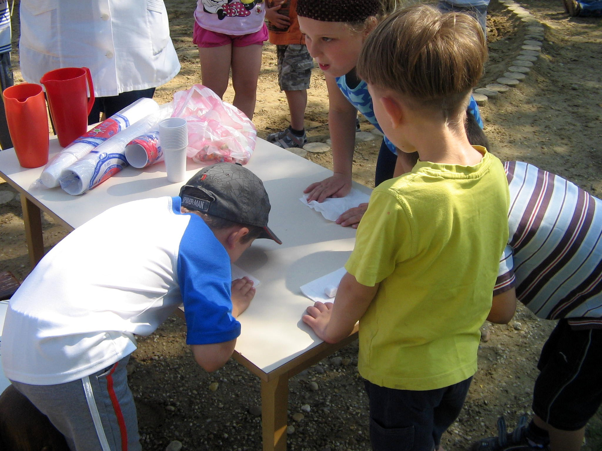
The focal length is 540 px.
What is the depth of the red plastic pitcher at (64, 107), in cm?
208.8
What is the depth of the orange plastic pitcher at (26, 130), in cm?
193.6
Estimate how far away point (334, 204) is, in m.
1.86
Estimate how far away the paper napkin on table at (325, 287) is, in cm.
146.7
